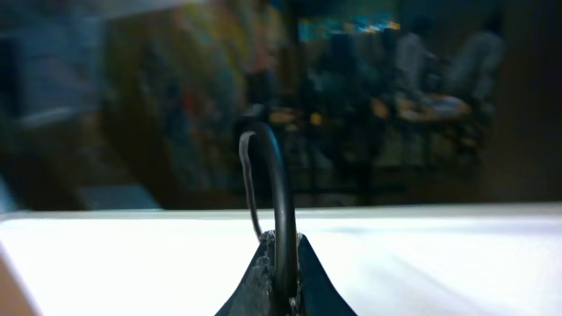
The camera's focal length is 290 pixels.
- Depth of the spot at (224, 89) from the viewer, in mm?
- 607 mm
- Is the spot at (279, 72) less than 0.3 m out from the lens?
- no
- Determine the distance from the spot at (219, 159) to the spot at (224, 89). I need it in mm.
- 159 mm
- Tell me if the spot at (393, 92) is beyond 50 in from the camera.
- no
